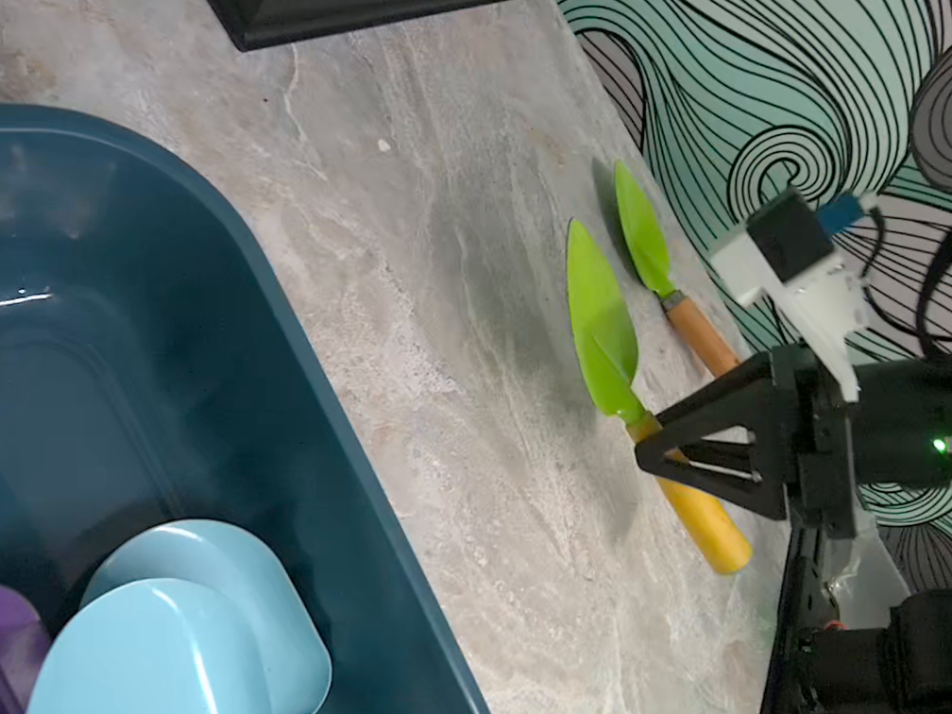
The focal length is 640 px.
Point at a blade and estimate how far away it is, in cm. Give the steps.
Location: (642, 231)
Endpoints: (621, 162), (663, 297)
Size in the image = √((663 − 621)² + (297 − 162)²) = 141 px
True size ≈ 10.9 cm
Depth = focal length × true size / size in the image = 640 × 10.9 / 141 = 49.5 cm
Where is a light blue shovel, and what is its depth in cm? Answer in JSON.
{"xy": [189, 661], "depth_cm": 19.0}
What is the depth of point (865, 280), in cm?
62.9
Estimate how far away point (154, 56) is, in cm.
26.8
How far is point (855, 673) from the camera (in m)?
0.46
